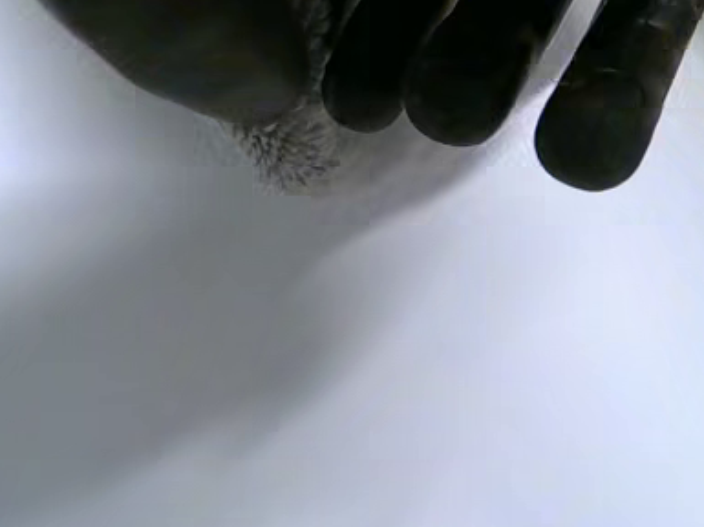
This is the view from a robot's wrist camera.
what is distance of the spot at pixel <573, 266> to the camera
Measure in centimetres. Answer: 35.2 centimetres
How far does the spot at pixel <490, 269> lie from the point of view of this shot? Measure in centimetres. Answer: 31.7 centimetres
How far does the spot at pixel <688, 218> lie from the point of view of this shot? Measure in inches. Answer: 17.3 inches
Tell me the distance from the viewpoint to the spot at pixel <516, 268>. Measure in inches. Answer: 12.9 inches
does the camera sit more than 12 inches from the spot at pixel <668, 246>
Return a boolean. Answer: true
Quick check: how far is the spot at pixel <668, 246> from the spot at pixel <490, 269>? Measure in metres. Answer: 0.153 metres
